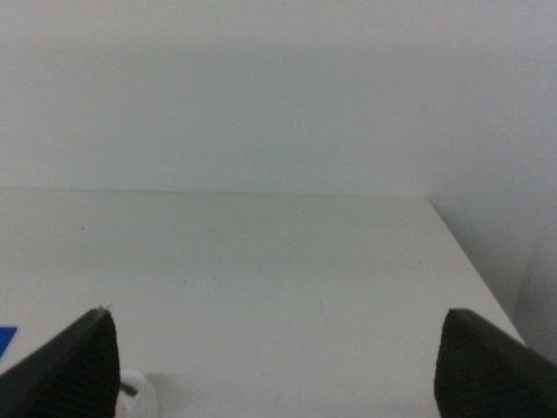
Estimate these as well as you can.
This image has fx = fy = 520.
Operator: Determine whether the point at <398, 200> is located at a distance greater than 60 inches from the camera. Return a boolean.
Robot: false
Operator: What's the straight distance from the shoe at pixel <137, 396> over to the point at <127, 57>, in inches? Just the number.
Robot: 15.2
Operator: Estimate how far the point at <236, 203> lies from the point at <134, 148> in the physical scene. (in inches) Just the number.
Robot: 5.7
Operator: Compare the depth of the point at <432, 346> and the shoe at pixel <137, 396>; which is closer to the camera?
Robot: shoe at pixel <137, 396>
